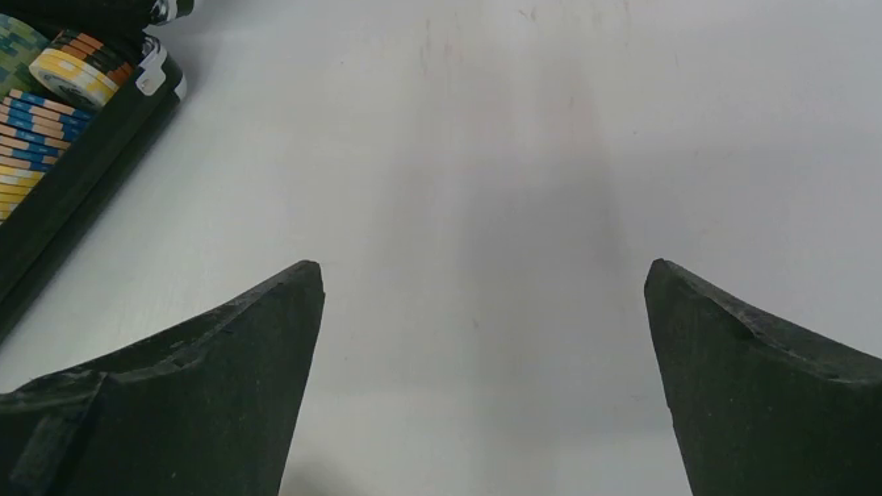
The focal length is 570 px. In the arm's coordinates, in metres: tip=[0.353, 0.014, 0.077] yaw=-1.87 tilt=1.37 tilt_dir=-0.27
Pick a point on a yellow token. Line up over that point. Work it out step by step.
Yellow token: at (28, 174)
Spot straight below the gripper: (506, 343)
Error right in the picture: about -0.196 m
Error up in the picture: about 0.065 m
Picture right, in the arm's axes = (cos(yaw), sin(yaw)) = (cos(-1.87), sin(-1.87)) = (-0.295, -0.956)
Picture up, in the arm's axes = (-sin(yaw), cos(yaw)) = (0.956, -0.295)
Move = error right * picture right + error up * picture up = -0.196 * (-0.295, -0.956) + 0.065 * (0.956, -0.295) = (0.120, 0.168) m
Target = tip + move = (0.353, 0.014) + (0.120, 0.168) = (0.473, 0.182) m
Length of the move = sqrt(0.120^2 + 0.168^2) = 0.206 m
Lined up before moving (within 0.02 m)? 0.206 >= 0.02, so no
